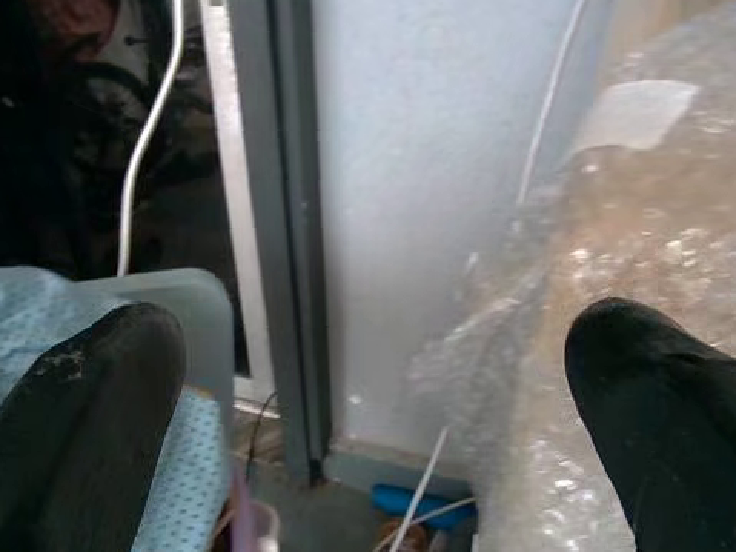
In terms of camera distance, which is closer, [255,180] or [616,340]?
[616,340]

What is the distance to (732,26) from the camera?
0.231m

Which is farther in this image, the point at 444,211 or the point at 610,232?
the point at 444,211

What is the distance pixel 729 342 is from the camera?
0.166 metres

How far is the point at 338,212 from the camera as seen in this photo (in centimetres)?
78.6

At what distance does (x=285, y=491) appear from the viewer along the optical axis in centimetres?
100.9

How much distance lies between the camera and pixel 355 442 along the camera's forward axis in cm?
94.8

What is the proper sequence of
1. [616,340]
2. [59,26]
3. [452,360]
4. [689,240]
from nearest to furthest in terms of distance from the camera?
[616,340], [689,240], [452,360], [59,26]

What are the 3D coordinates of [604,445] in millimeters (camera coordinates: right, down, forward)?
(35, 25, 93)

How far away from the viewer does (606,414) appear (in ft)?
0.301

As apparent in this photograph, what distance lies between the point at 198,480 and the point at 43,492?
10.07 inches

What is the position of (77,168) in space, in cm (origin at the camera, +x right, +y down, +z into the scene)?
(-46.8, -17.3, 98.4)

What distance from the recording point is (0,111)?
3.148ft

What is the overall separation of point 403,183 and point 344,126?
0.095m

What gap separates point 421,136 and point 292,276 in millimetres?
245

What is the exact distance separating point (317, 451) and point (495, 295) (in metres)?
0.785

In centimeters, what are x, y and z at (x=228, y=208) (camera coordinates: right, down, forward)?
(-19.3, -9.3, 85.0)

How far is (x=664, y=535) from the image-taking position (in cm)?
7.7

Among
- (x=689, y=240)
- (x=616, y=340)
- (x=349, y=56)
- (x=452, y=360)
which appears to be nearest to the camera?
(x=616, y=340)

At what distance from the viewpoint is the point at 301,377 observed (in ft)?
2.890

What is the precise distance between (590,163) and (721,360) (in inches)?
5.35

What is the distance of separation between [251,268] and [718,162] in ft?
2.446

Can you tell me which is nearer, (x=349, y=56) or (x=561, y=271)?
(x=561, y=271)
